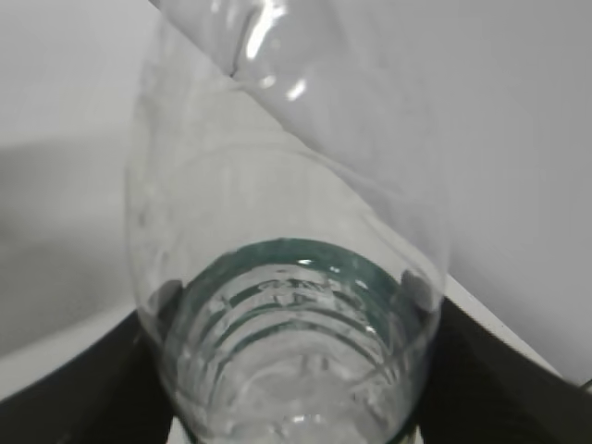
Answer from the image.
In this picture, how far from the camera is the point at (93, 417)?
65 millimeters
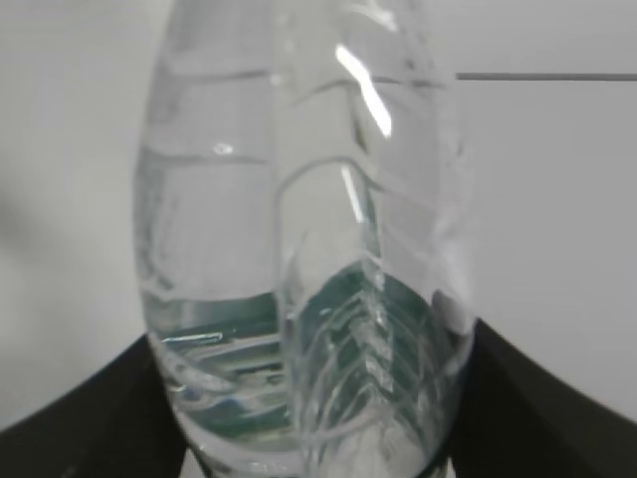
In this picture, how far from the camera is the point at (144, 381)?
83 millimeters
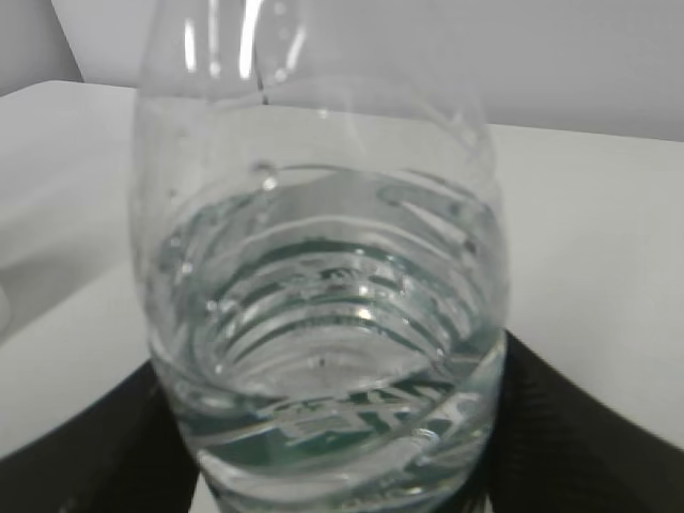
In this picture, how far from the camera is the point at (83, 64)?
673 millimeters
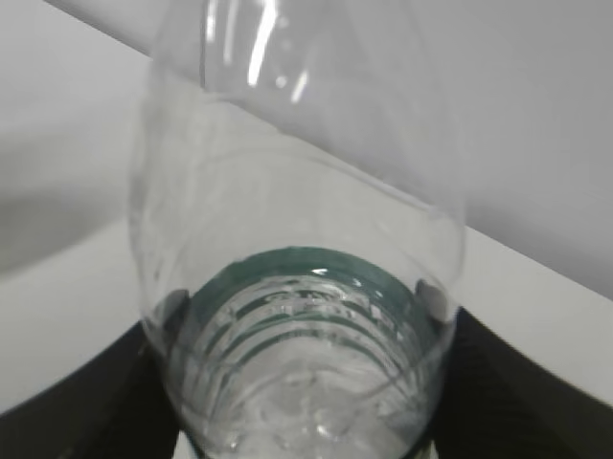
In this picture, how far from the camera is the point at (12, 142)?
364 millimeters
